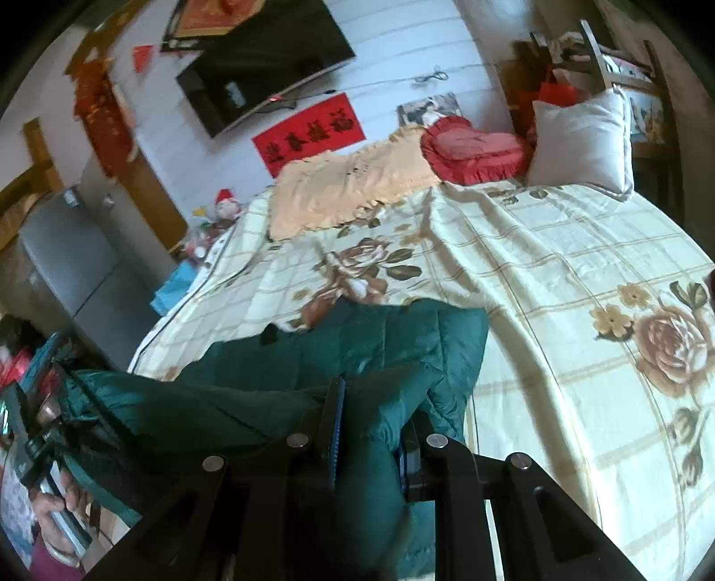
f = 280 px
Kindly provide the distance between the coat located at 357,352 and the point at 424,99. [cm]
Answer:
111.3
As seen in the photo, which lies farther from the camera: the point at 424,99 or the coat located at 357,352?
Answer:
point at 424,99
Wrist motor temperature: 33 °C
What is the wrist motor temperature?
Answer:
33 °C
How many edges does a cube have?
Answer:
A cube has 12 edges.
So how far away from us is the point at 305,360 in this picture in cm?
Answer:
29.4
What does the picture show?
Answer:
A gripper is handling a dark green quilted garment on a floral bed, with pillows, a wall-mounted screen and red decorations behind it.
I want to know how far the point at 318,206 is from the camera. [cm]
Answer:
92.3
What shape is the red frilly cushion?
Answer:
It is shaped like a heart.
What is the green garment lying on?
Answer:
It is lying on a bed with a cream, flower-patterned cover.
